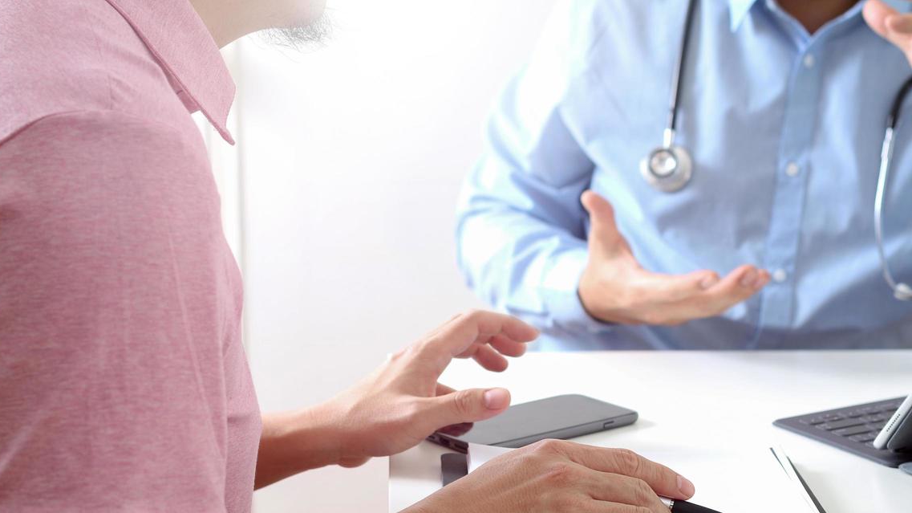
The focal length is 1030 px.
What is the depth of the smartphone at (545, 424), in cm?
102.5
